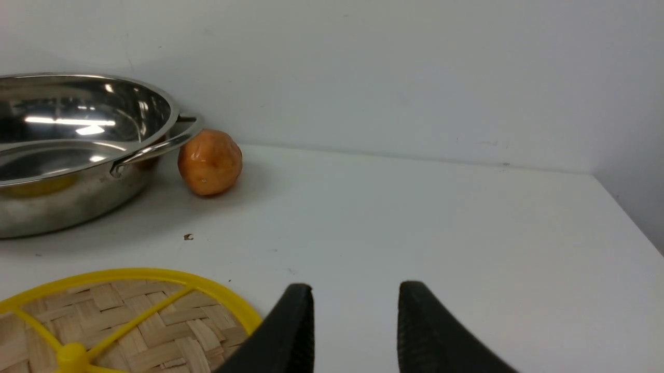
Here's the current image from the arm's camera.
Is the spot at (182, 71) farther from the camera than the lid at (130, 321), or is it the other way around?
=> The spot at (182, 71), it's more distant.
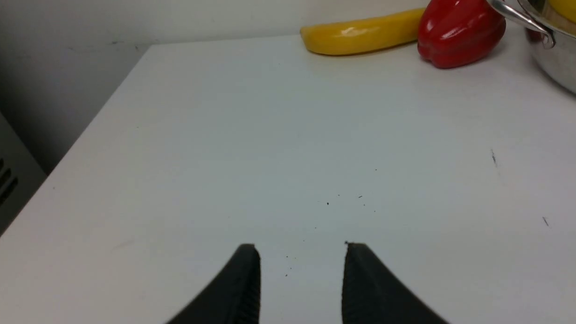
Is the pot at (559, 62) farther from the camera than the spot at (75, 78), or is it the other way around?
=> The spot at (75, 78), it's more distant.
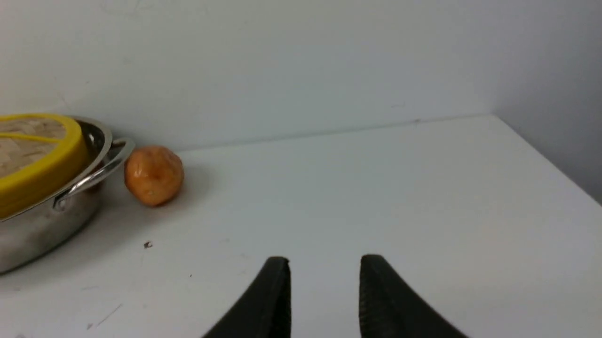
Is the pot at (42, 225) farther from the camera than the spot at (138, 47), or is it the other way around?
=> The spot at (138, 47), it's more distant.
